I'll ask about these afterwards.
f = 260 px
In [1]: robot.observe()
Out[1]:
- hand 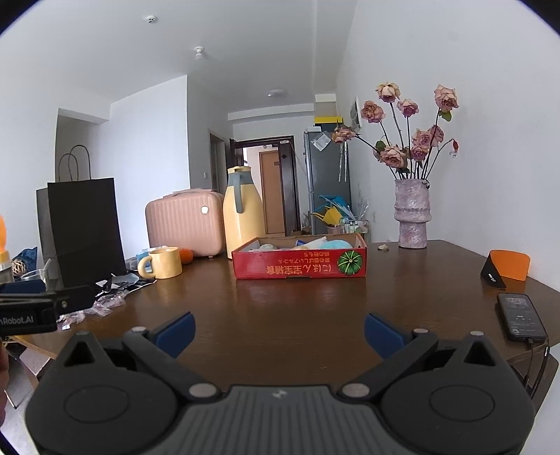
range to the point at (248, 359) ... 1.0 ft
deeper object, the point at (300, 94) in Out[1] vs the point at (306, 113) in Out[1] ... the point at (306, 113) in Out[1]
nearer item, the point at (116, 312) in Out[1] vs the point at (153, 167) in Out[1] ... the point at (116, 312) in Out[1]
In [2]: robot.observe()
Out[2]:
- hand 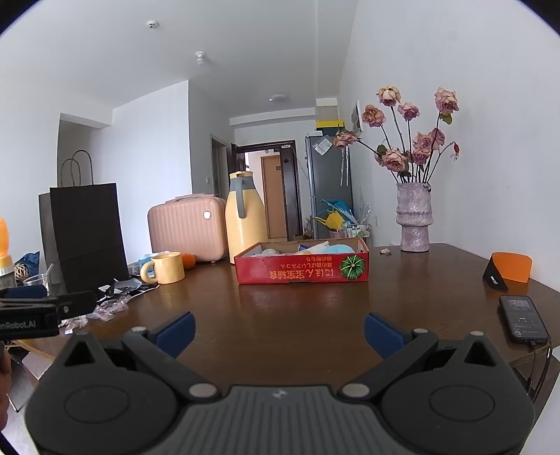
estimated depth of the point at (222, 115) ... 13.7 ft
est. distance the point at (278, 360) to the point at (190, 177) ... 10.2 ft
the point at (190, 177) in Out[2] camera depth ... 9.9 ft
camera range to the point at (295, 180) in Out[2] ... 16.6 ft
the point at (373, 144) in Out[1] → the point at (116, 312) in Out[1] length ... 7.0 ft
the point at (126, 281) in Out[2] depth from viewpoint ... 2.0 ft
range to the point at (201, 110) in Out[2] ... 10.7 ft
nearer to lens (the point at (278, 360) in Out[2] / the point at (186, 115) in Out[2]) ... the point at (278, 360) in Out[2]
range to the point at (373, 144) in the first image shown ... 6.4 ft
